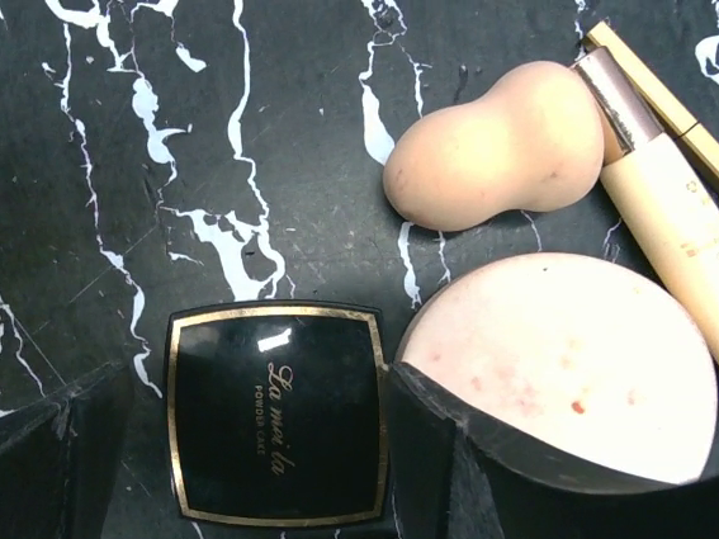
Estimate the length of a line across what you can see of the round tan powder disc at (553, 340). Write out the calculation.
Physical size ≈ 8.1 cm
Endpoints: (445, 288), (716, 418)
Size in the image = √((716 - 445)² + (418 - 288)²) = 301 px
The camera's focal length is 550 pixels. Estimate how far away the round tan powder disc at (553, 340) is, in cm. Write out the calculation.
Depth = focal length × physical size / size in the image = 550 × 8.1 / 301 = 14.8 cm
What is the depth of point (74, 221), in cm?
18.0
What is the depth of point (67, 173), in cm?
18.0
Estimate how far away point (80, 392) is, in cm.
11.8
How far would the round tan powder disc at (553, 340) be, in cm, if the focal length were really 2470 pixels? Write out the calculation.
Depth = focal length × physical size / size in the image = 2470 × 8.1 / 301 = 66.5 cm
